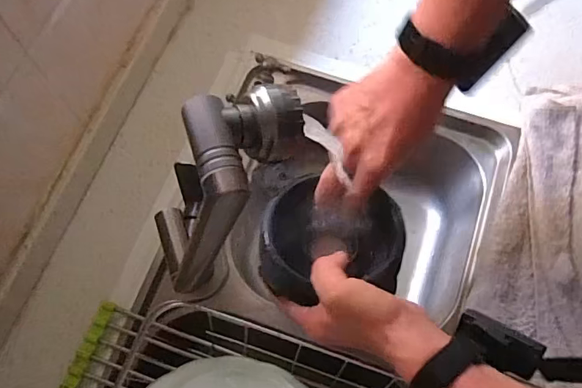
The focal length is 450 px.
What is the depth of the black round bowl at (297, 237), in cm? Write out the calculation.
Edge pixels: (259, 240), (406, 240)
Real size ~ 15.2 cm
Size in the image = 406 - 259 = 147 px
Depth = focal length * real size / size in the image = 450 * 15.2 / 147 = 46.5 cm
